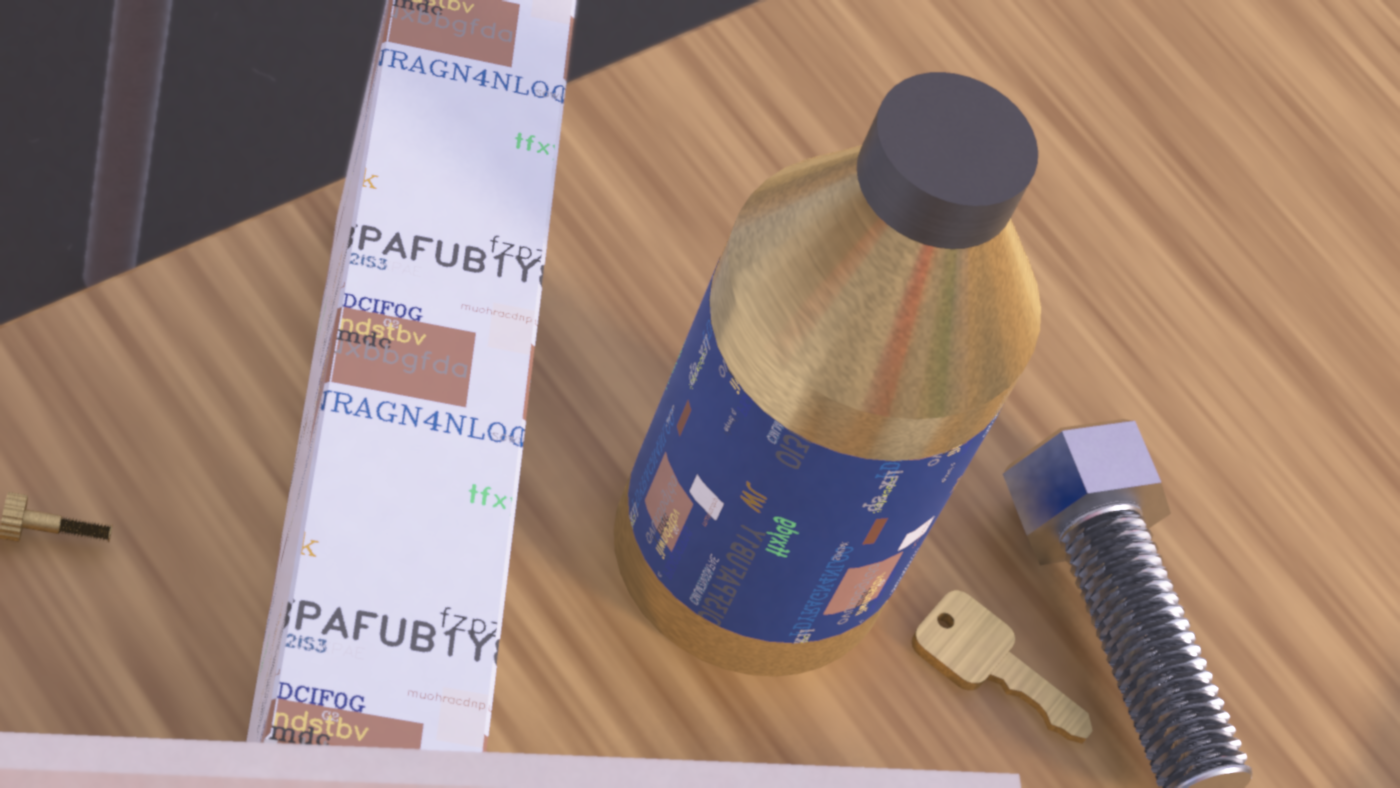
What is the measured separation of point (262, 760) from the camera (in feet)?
1.105

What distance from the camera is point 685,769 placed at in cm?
34.9

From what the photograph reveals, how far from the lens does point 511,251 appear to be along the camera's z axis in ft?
1.809

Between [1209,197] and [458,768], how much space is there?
1.387 feet

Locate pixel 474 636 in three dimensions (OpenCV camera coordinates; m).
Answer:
(-0.039, 0.042, 0.504)

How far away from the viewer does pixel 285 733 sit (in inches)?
19.10

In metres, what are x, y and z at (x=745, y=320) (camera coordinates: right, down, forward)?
(0.008, -0.014, 0.540)

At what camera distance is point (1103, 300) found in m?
0.698

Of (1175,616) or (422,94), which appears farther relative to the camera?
(1175,616)

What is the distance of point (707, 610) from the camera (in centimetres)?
60.2

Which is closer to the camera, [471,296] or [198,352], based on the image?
[471,296]

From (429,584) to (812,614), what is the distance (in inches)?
4.50

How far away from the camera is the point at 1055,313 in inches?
27.25

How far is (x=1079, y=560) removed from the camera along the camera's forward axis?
2.079ft

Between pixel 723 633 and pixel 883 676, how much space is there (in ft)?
0.134

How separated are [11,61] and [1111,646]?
1.243 m
